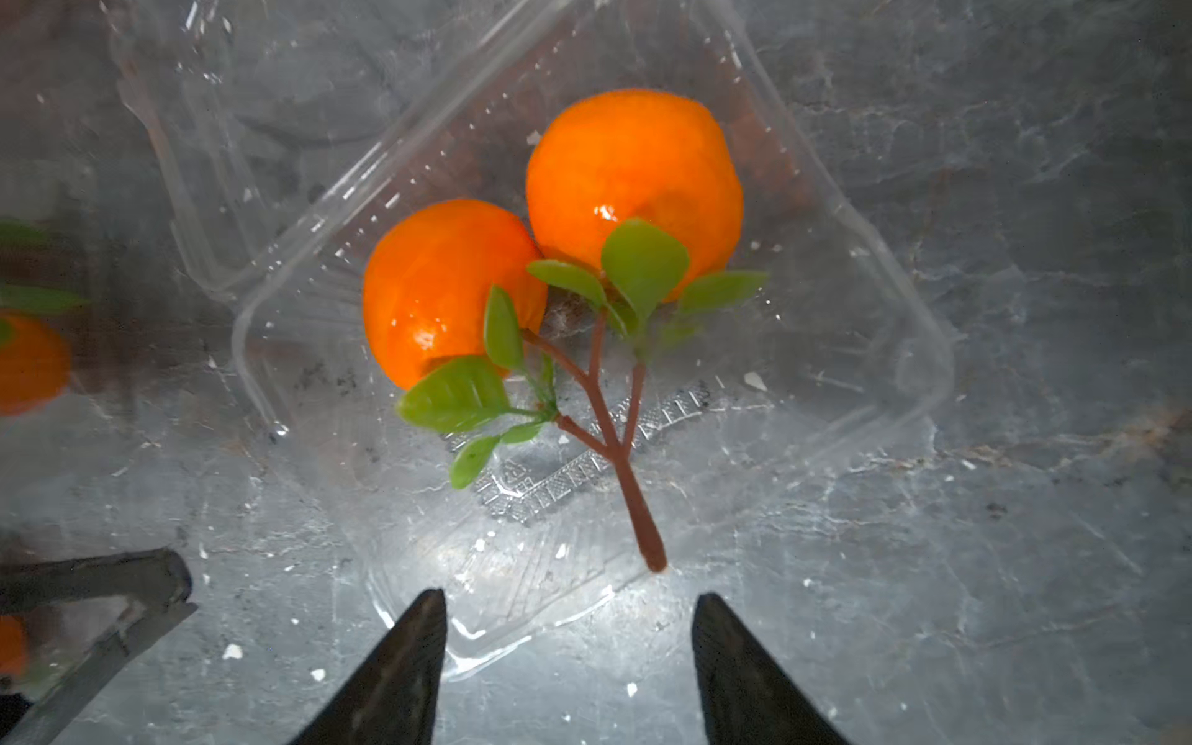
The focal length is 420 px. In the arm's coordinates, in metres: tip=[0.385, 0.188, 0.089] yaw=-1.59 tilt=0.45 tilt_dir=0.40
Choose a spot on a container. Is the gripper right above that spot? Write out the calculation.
Container: at (813, 368)
Going straight down, the gripper lands at: (613, 495)
Gap right in the picture ≈ 0.073 m
Gap up in the picture ≈ 0.049 m
Picture right, in the arm's axes = (cos(yaw), sin(yaw)) = (cos(-1.59), sin(-1.59)) = (-0.019, -1.000)
Picture up, in the arm's axes = (-sin(yaw), cos(yaw)) = (1.000, -0.019)
Move = gap right × picture right + gap up × picture up = 0.073 × (-0.019, -1.000) + 0.049 × (1.000, -0.019) = (0.048, -0.074) m
New position = tip + move = (0.385, 0.188) + (0.048, -0.074) = (0.433, 0.114) m
Distance to move = √(0.048² + (-0.074)²) = 0.088 m
Lined up (within 0.02 m)? 0.088 ≥ 0.02, so no
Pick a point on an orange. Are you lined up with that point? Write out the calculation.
Orange: at (461, 246)
Going straight down, the gripper lands at: (613, 495)
Gap right in the picture ≈ -0.040 m
Gap up in the picture ≈ 0.083 m
Picture right, in the arm's axes = (cos(yaw), sin(yaw)) = (cos(-1.59), sin(-1.59)) = (-0.019, -1.000)
Picture up, in the arm's axes = (-sin(yaw), cos(yaw)) = (1.000, -0.019)
Move = gap right × picture right + gap up × picture up = -0.040 × (-0.019, -1.000) + 0.083 × (1.000, -0.019) = (0.084, 0.038) m
New position = tip + move = (0.385, 0.188) + (0.084, 0.038) = (0.469, 0.226) m
Distance to move = √(0.084² + 0.038²) = 0.092 m
Lined up (within 0.02 m)? 0.092 ≥ 0.02, so no
